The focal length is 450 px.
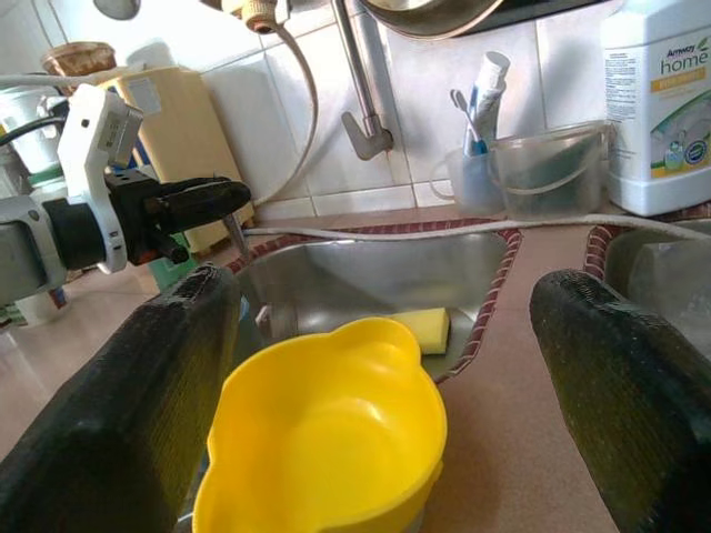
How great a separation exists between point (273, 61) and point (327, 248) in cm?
29.3

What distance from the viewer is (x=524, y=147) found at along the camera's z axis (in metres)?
0.452

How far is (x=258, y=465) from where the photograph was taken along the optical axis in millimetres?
218

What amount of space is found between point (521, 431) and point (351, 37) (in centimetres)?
50.9

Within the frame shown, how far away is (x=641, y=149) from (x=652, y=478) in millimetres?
442

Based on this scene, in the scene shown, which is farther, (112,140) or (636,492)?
(112,140)

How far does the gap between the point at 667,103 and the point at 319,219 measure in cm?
50.1

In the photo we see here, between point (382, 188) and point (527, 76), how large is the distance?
25.3 cm

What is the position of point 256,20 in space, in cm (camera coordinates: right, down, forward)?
(-9.6, -23.7, 44.0)

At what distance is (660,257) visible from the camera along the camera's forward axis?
1.383ft

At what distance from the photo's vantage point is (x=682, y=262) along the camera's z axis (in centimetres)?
41.6

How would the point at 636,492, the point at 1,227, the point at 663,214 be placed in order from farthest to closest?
1. the point at 663,214
2. the point at 1,227
3. the point at 636,492

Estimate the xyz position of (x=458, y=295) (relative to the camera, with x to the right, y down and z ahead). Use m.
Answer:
(0.140, 0.046, 0.600)

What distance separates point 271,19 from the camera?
0.437m

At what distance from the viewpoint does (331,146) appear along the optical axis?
2.280 ft

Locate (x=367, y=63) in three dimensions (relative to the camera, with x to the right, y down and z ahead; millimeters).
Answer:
(18, -267, 603)

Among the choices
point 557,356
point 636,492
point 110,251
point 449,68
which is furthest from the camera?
point 449,68

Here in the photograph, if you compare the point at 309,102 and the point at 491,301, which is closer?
the point at 491,301

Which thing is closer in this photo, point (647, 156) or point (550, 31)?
point (647, 156)

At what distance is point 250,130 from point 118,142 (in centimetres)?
50.5

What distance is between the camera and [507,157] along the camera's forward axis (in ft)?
1.531

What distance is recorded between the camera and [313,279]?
70.9cm

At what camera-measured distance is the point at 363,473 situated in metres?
0.218
